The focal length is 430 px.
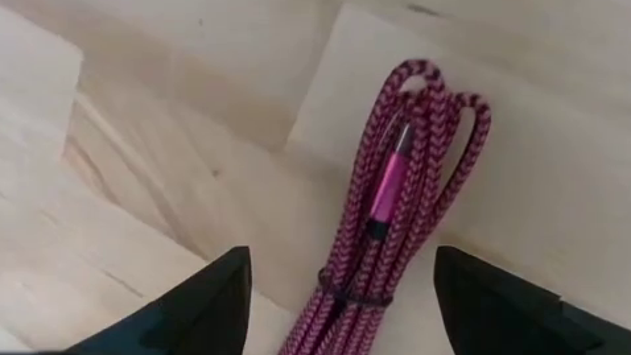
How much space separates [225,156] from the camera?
13.2cm

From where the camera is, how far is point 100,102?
0.469 feet

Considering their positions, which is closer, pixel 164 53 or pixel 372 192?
pixel 372 192

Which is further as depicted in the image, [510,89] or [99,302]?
[99,302]

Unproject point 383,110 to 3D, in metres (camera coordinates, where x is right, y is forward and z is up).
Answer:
(0.016, 0.103, 0.016)

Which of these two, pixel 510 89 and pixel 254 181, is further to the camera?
pixel 254 181

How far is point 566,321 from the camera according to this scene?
6.8 cm

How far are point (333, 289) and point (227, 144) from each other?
0.05m

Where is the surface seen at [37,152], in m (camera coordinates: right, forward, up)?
(-0.103, 0.157, 0.009)

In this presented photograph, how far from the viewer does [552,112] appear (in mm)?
102

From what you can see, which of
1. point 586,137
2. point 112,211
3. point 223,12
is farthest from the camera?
point 112,211

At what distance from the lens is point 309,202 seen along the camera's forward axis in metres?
0.13

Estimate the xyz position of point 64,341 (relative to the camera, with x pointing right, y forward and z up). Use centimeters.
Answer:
(-10.6, 17.5, -6.9)

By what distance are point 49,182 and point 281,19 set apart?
0.11m

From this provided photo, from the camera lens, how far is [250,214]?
134 millimetres

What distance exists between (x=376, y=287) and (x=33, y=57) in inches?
5.47

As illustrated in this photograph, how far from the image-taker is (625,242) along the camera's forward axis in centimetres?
10.3

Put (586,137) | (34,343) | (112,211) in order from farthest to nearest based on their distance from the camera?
(34,343) > (112,211) > (586,137)

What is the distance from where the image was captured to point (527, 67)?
0.10 meters

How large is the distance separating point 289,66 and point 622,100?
0.08m

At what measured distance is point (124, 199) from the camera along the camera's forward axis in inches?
5.84

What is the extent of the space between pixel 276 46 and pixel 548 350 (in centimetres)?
9.5

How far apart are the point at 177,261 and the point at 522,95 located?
0.12 meters
